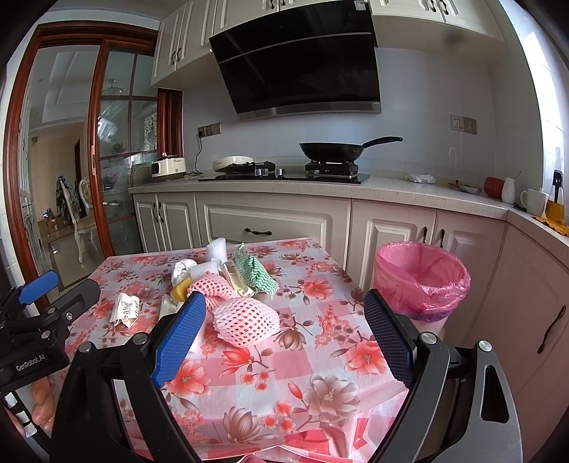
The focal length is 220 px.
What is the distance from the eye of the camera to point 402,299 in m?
0.374

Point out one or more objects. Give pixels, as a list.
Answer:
- bin (421, 281)

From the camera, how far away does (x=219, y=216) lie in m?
0.980

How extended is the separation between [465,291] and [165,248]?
1.511 m

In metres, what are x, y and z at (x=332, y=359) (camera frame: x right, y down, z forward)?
(0.073, 0.193, 0.298)

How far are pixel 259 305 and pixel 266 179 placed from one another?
24.11 inches

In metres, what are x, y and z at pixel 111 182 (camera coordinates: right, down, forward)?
(-1.380, -0.421, 1.285)

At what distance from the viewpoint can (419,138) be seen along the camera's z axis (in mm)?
958

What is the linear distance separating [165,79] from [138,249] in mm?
1441

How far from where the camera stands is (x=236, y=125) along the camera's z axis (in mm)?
1421

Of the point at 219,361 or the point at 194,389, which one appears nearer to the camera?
the point at 194,389

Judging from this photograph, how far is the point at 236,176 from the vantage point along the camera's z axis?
3.390ft

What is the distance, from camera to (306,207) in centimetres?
77.9

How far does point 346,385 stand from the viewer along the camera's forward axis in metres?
0.250

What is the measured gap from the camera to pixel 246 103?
1181mm

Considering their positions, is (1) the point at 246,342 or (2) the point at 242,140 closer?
(1) the point at 246,342

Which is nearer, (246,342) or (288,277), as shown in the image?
(246,342)

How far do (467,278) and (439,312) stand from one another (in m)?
0.097
